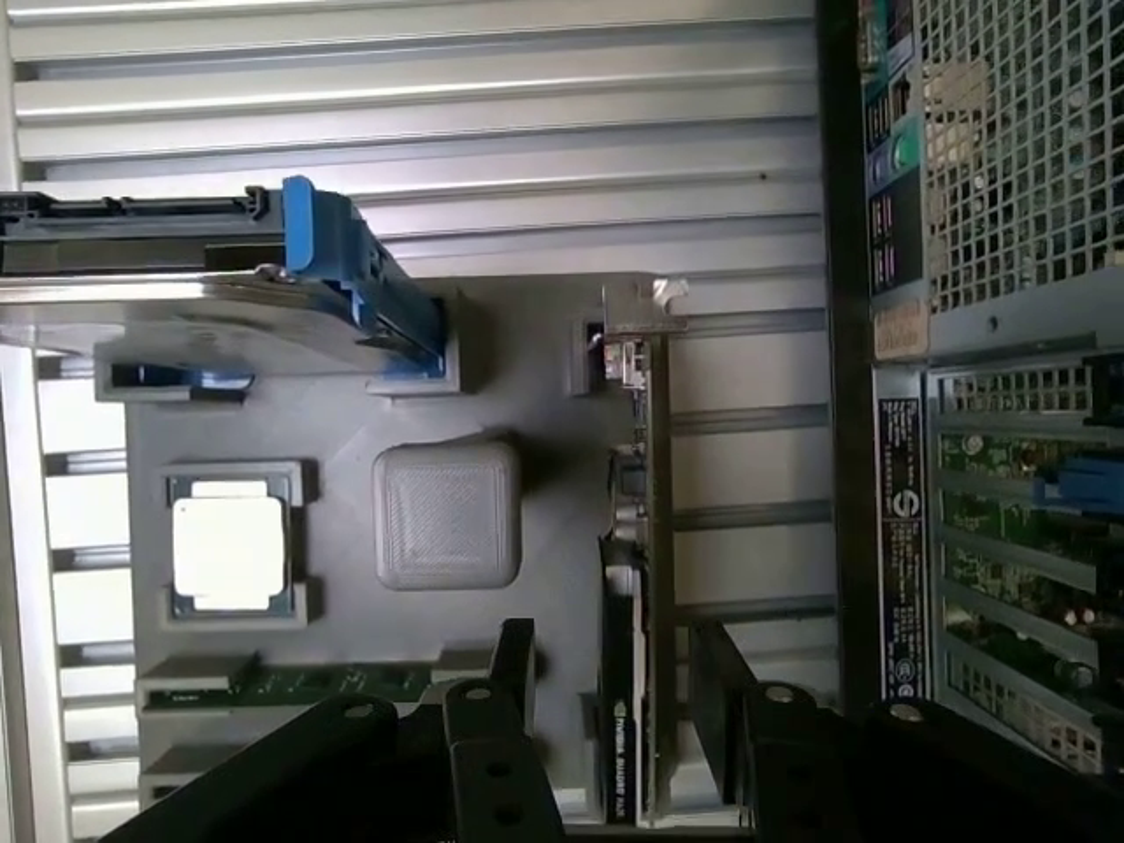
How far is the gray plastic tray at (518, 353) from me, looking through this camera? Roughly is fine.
Along the camera's viewing axis, the gray plastic tray at (518, 353) is 0.28 m out.
